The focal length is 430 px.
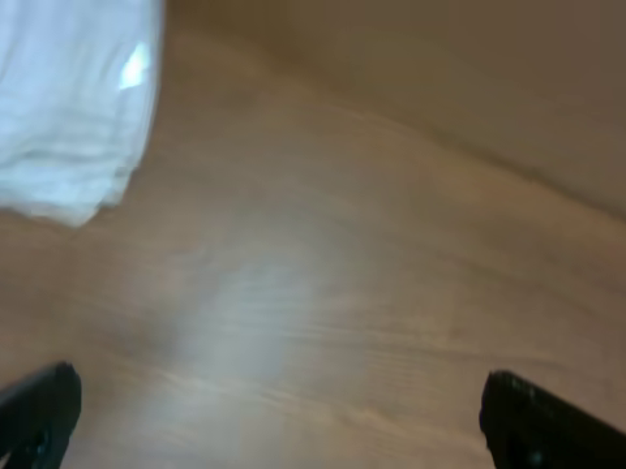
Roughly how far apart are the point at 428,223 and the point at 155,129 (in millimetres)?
352

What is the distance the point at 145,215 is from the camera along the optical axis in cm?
42.4

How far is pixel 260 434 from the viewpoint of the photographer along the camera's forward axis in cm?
42.0

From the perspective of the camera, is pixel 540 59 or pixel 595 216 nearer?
pixel 540 59

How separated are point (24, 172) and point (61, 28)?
135mm

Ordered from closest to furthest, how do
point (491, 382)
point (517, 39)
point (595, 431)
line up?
1. point (595, 431)
2. point (491, 382)
3. point (517, 39)

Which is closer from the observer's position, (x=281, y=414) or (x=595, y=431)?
(x=595, y=431)

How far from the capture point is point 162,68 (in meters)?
0.466

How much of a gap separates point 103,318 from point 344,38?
0.384 m

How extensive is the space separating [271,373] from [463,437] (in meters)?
0.250

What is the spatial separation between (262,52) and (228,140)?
0.124 metres

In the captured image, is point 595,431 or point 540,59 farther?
point 540,59

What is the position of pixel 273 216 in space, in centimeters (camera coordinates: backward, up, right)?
(-47.8, 2.0, -4.6)

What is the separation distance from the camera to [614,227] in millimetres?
698

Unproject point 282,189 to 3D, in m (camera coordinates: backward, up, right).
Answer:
(-0.490, 0.052, -0.037)

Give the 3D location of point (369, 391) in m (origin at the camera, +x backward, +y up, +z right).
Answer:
(-0.475, -0.175, 0.062)

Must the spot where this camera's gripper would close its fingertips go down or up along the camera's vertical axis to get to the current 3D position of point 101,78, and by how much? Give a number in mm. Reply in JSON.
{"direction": "up", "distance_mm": 176}

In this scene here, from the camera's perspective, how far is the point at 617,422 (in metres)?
0.605

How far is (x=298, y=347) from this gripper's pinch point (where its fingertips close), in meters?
0.371

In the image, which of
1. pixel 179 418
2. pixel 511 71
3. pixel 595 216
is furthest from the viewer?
pixel 595 216

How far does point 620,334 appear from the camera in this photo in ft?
2.122

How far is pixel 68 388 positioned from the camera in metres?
0.088

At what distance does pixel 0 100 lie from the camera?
330 millimetres

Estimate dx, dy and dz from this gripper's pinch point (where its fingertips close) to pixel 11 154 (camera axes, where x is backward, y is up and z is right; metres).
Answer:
(-0.233, 0.100, -0.240)

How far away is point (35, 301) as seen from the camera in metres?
0.369

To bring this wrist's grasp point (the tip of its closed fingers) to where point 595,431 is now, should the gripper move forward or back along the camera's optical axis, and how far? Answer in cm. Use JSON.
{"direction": "back", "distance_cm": 2.7}

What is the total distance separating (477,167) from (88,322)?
1.739 feet
